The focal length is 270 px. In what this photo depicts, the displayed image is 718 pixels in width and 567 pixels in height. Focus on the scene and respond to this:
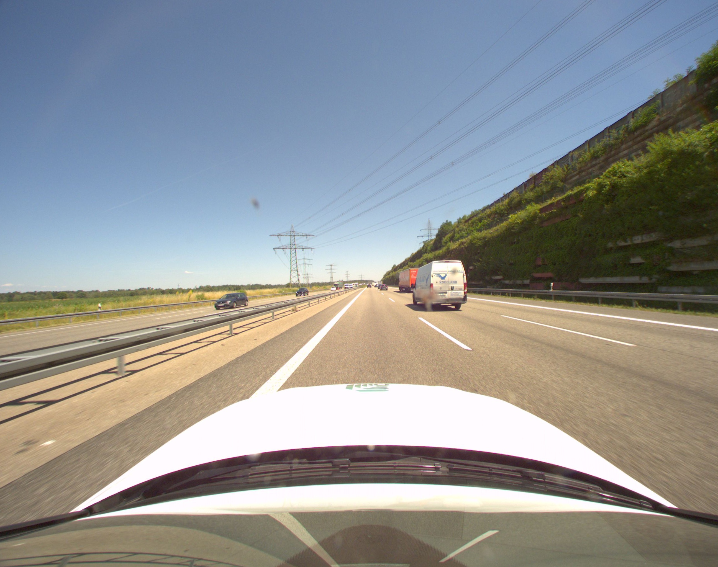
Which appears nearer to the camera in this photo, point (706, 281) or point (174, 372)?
point (174, 372)

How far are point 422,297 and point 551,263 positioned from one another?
1597 centimetres

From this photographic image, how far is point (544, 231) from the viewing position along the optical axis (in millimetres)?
25816

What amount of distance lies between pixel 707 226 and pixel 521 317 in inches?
412

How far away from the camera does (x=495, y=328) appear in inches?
345

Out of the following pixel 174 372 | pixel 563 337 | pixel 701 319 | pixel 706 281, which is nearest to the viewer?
pixel 174 372

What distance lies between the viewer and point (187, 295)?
3795 centimetres

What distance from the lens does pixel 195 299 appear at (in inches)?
1584

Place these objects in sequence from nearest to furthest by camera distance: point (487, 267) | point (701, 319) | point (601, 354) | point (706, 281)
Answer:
point (601, 354) → point (701, 319) → point (706, 281) → point (487, 267)

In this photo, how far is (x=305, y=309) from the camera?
17.6 meters

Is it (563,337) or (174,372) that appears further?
(563,337)

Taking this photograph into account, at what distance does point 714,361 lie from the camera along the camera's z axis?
4.79m

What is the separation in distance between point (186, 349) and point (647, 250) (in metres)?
23.6

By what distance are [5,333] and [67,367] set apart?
853 inches

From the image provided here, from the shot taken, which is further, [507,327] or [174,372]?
[507,327]

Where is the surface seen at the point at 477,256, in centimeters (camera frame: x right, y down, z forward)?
(1729, -388, 4089)

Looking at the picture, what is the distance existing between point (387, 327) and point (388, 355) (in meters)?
3.72

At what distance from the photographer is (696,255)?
13446mm

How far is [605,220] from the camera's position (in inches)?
747

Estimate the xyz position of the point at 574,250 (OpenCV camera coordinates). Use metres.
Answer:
(16.93, -2.47, 21.58)

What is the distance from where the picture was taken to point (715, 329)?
793cm

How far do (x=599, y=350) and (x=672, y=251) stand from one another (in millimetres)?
15342

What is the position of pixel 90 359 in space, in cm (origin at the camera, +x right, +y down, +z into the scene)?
(-413, 116, 405)
